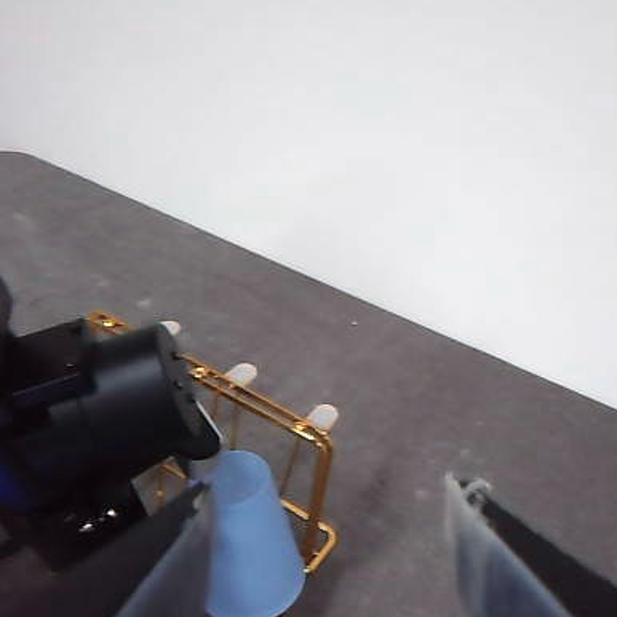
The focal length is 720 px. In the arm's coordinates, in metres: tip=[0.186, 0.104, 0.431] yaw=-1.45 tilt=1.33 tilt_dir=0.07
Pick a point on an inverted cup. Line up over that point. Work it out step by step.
Inverted cup: pixel (250, 539)
Where the gripper would land: below the image
Gap right in the image: about -0.001 m
Gap up in the image: about 0.232 m
Image right, in the arm's axes = (cos(yaw), sin(yaw)) = (cos(-1.45), sin(-1.45)) = (0.121, -0.993)
Image up, in the arm's axes = (-sin(yaw), cos(yaw)) = (0.993, 0.121)
Move = gap right * image right + gap up * image up = -0.001 * (0.121, -0.993) + 0.232 * (0.993, 0.121) = (0.230, 0.029) m
New position = tip + move = (0.186, 0.104) + (0.230, 0.029) = (0.416, 0.133) m
Distance to move = sqrt(0.230^2 + 0.029^2) = 0.232 m
Lined up before the move (within 0.02 m)? 0.232 >= 0.02, so no
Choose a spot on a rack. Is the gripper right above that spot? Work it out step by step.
Rack: pixel (318, 483)
Where the gripper would land: below the image
Gap right in the image: about 0.043 m
Gap up in the image: about 0.288 m
Image right, in the arm's axes = (cos(yaw), sin(yaw)) = (cos(-1.45), sin(-1.45)) = (0.121, -0.993)
Image up, in the arm's axes = (-sin(yaw), cos(yaw)) = (0.993, 0.121)
Move = gap right * image right + gap up * image up = 0.043 * (0.121, -0.993) + 0.288 * (0.993, 0.121) = (0.291, -0.008) m
New position = tip + move = (0.186, 0.104) + (0.291, -0.008) = (0.477, 0.096) m
Distance to move = sqrt(0.291^2 + (-0.008)^2) = 0.291 m
Lined up (within 0.02 m)? 0.291 >= 0.02, so no
